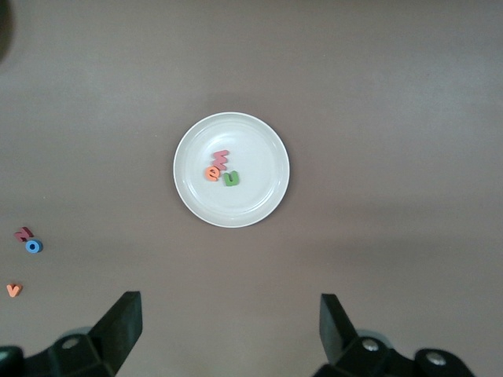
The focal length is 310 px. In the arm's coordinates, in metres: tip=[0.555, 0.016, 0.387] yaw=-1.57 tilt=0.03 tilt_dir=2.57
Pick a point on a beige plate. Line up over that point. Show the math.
Beige plate: pixel (259, 196)
Where the gripper would land: (249, 192)
Gap right in the picture ≈ 0.019 m
Gap up in the picture ≈ -0.008 m
Picture right, in the arm's axes = (cos(yaw), sin(yaw)) = (cos(-1.57), sin(-1.57)) = (0.001, -1.000)
Picture up, in the arm's axes = (-sin(yaw), cos(yaw)) = (1.000, 0.001)
Move = gap right · picture right + gap up · picture up = 0.019 · (0.001, -1.000) + (-0.008) · (1.000, 0.001) = (-0.008, -0.019) m
Target = tip + move = (0.555, 0.016) + (-0.008, -0.019) = (0.547, -0.003) m
Distance to move = √((-0.008)² + (-0.019)²) = 0.021 m
Already lined up (within 0.02 m)? 0.021 ≥ 0.02, so no
